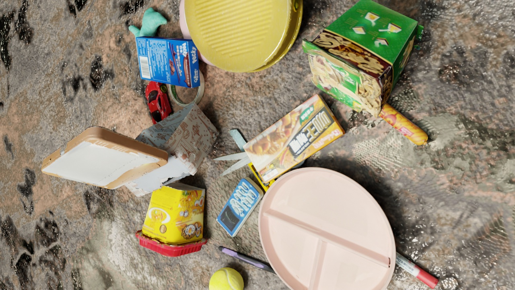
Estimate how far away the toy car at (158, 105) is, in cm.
77.1
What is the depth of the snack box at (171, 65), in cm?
71.1
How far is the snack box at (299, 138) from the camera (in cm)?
59.4
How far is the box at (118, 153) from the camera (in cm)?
64.5
